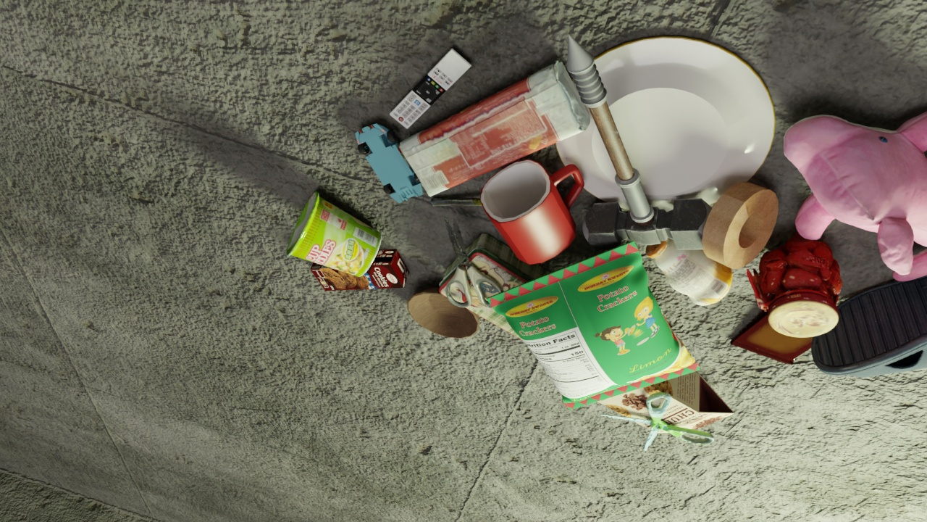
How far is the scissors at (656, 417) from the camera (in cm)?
100.7
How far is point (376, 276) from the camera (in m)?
0.997
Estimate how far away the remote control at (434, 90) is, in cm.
75.2
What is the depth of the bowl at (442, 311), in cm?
102.6
